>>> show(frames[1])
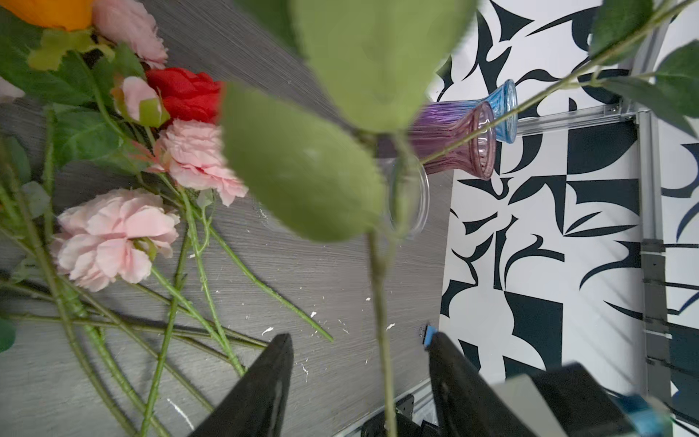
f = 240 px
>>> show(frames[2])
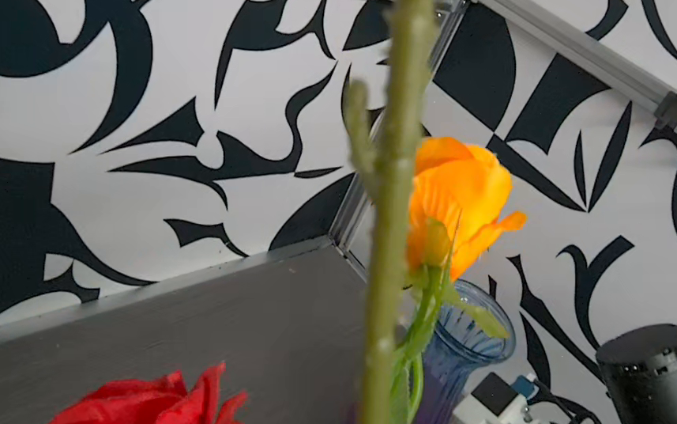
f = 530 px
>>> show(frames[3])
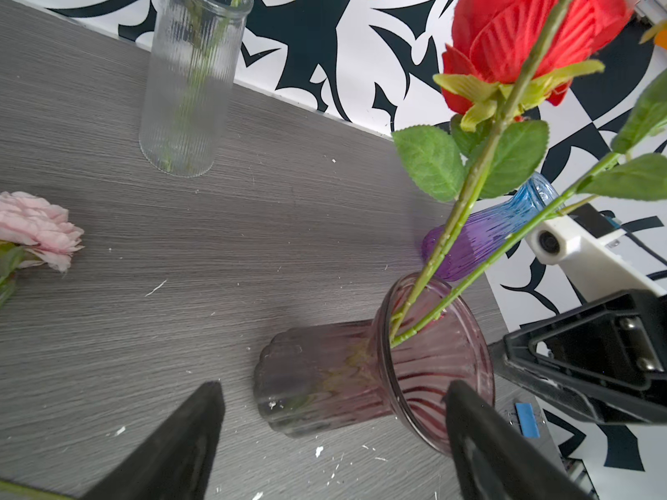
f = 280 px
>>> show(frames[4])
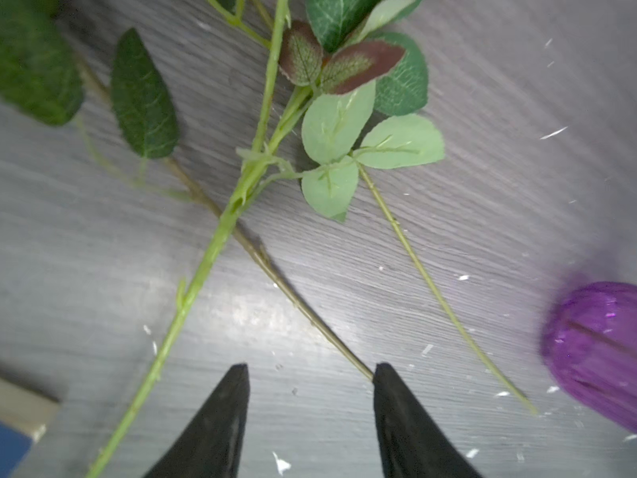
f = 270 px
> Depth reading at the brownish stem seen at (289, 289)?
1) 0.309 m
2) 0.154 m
2
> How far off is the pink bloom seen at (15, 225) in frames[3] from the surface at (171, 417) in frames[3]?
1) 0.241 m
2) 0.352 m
1
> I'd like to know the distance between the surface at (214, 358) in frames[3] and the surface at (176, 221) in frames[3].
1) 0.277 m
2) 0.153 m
2
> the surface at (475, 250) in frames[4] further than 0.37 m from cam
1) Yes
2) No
2
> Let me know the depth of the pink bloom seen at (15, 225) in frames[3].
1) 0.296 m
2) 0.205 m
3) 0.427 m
2
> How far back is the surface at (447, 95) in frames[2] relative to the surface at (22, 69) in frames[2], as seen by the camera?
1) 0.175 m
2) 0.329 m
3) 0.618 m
2
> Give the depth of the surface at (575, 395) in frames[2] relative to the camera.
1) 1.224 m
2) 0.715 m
2
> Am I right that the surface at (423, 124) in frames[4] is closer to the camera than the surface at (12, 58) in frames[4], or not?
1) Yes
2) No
2
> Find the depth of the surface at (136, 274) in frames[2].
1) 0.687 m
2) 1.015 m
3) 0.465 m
1
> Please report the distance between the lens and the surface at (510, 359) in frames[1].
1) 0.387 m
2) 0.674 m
2
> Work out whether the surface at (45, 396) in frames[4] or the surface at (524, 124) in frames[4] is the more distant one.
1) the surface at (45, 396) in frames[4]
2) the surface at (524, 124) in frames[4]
2
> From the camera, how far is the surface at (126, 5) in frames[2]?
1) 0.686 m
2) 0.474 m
2
